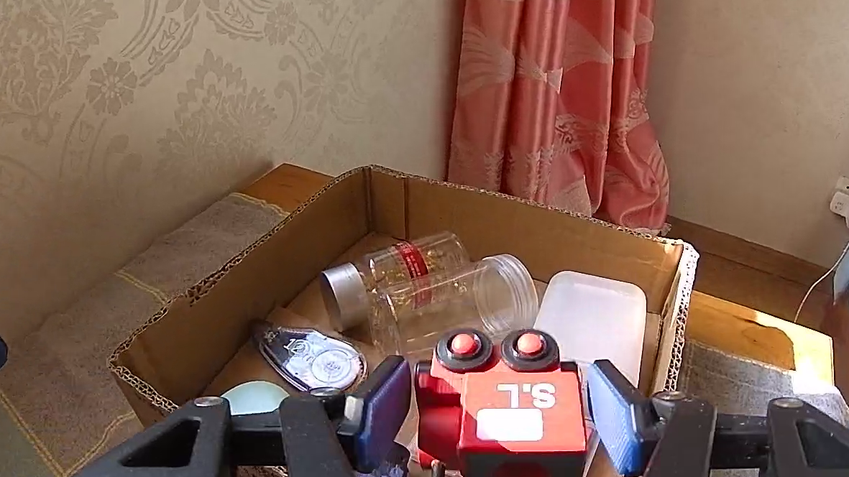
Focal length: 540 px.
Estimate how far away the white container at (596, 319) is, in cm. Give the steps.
Physical size ≈ 6.3 cm
Opposite edges: (541, 303), (643, 338)
Size in the image = sqrt((643 - 541)^2 + (338 - 303)^2) = 108 px
Distance from the camera = focal length * physical size / size in the image = 540 * 6.3 / 108 = 31.5 cm
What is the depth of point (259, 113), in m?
0.509
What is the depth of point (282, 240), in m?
0.331
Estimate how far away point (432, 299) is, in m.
0.319
